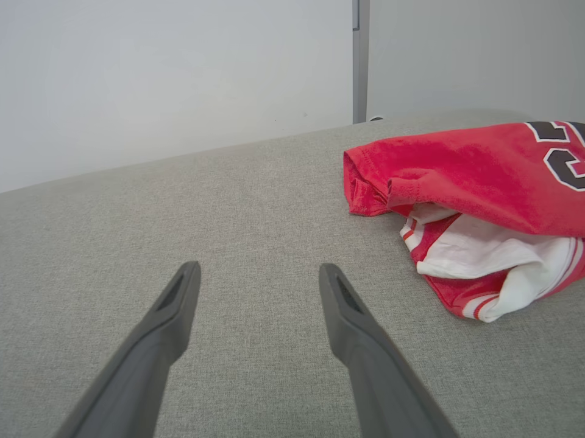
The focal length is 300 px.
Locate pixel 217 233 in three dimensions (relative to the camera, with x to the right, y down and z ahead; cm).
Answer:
(-7.7, 1.5, 30.1)

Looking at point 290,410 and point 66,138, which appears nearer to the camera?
point 290,410

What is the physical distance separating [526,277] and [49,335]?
1.223 ft

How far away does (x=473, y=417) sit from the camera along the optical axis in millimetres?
178

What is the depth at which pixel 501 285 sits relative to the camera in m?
0.219

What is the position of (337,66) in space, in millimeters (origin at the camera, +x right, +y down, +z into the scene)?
(89, -307, 614)

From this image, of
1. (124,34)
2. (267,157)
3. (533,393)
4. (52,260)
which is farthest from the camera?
(124,34)

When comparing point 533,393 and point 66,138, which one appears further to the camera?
point 66,138

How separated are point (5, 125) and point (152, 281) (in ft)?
2.301

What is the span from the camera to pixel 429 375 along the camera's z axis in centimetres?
19.6

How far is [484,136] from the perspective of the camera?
0.276 meters

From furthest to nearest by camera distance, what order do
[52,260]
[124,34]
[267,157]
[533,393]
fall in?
[124,34] → [267,157] → [52,260] → [533,393]

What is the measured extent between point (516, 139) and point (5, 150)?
983 millimetres

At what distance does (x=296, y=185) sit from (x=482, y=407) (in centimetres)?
24.5

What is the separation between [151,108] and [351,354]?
696 millimetres

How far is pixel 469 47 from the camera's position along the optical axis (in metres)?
0.674

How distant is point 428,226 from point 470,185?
45mm

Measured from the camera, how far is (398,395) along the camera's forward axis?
0.064 m

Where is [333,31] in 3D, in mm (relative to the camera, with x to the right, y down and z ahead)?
(76, -354, 574)

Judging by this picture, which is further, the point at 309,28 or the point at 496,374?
the point at 309,28

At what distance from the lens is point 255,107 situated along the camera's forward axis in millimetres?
650

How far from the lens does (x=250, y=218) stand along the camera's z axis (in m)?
0.313

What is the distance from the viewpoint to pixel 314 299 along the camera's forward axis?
0.788ft
